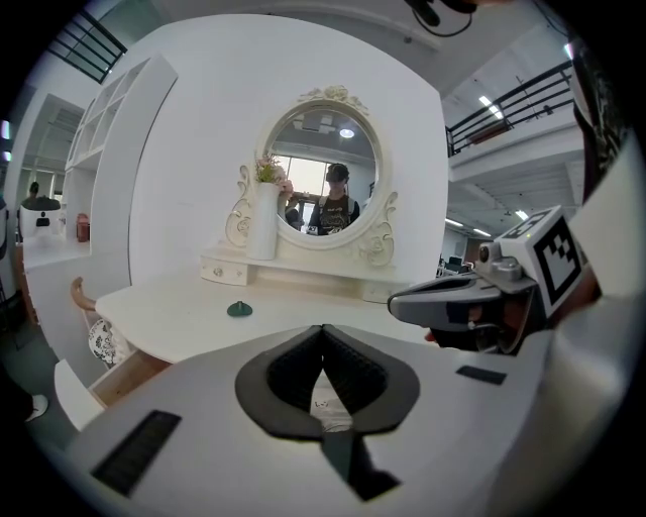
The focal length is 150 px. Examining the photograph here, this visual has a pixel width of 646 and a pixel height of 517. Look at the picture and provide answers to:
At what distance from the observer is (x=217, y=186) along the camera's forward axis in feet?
1.674

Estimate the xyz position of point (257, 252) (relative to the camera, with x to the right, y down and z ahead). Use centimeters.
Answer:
(-19.3, -0.6, 44.8)

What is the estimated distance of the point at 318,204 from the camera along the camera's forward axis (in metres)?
0.574

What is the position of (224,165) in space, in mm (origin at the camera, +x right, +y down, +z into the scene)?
(-387, -362, 501)

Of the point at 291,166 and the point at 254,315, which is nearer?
the point at 254,315

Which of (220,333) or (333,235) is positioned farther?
(333,235)

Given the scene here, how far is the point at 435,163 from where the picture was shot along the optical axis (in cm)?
58.7

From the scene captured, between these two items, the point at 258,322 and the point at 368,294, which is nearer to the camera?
the point at 258,322

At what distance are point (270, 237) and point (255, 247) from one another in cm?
5.4

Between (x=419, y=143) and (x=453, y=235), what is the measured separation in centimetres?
477.2

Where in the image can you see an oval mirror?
[328,182]

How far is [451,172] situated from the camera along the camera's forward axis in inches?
86.15

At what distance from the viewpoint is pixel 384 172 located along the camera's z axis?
0.539 meters

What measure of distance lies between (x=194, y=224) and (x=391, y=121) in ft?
3.179

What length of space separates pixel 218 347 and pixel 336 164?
2.208 feet

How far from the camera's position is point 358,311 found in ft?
1.358

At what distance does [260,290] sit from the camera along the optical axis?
0.450 m

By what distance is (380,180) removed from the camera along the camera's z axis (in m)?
0.551
